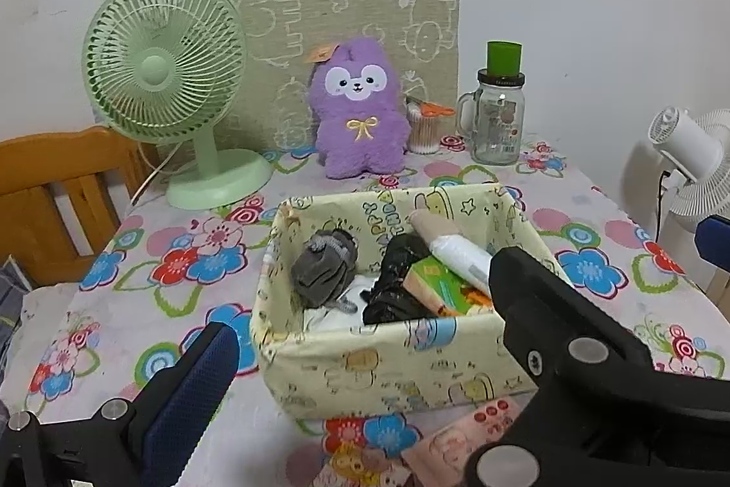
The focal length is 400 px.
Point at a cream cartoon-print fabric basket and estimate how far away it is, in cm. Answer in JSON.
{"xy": [397, 369], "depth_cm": 21.9}
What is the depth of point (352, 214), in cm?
33.0
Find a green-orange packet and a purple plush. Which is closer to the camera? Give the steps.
Green-orange packet: at (442, 285), depth ≈ 27.6 cm
Purple plush: at (358, 112), depth ≈ 54.4 cm
Comparison: 27.6 < 54.4
Closer to the camera: green-orange packet
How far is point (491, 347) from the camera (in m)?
0.220
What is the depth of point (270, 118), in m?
0.643
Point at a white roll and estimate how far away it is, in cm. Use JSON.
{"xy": [461, 253], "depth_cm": 27.8}
